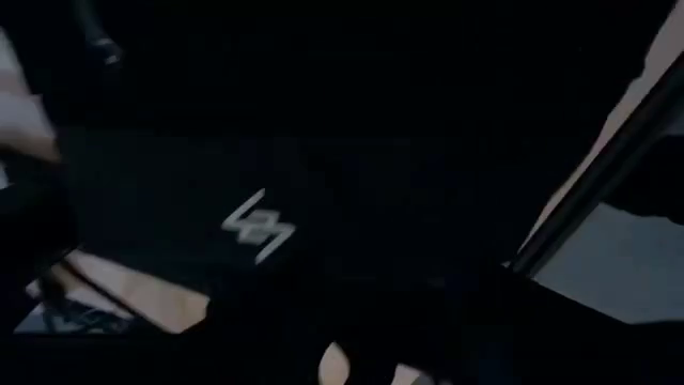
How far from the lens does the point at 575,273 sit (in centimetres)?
25.8

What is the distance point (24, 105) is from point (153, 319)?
242mm

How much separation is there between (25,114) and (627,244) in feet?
1.510

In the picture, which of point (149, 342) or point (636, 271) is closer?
point (149, 342)

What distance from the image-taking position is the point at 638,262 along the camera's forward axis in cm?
24.8

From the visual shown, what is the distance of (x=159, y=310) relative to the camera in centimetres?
37.3

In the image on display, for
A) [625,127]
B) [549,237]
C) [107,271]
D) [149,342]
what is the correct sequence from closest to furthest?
[149,342]
[625,127]
[549,237]
[107,271]

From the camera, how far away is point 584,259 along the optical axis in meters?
0.250

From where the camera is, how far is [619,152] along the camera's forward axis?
0.203 m

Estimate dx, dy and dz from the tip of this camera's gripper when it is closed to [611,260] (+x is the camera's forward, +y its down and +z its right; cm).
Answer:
(13.9, 2.7, 18.4)

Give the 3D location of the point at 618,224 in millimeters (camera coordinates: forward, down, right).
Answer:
(232, 18, 185)

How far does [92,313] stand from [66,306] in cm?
3.0

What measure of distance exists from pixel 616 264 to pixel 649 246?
24 mm

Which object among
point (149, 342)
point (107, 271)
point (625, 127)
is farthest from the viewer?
point (107, 271)

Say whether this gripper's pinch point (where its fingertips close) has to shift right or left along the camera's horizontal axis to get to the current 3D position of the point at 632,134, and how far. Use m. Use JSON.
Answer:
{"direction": "right", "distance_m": 0.155}

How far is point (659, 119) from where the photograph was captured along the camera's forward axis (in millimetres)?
190

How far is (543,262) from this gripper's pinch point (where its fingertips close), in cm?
20.3

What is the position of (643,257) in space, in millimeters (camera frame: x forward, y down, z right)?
(245, 43, 215)

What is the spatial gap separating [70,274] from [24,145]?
149mm

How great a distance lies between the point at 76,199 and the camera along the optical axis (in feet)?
0.872

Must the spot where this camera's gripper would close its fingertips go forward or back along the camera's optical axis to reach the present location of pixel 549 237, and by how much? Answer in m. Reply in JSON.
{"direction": "forward", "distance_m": 0.134}

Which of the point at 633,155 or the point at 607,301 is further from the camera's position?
the point at 607,301

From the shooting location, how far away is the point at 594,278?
26.0cm

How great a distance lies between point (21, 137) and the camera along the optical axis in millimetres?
280

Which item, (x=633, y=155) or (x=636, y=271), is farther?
(x=636, y=271)

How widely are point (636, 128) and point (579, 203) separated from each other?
54 millimetres

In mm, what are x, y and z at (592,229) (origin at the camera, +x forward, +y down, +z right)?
(235, 22, 170)
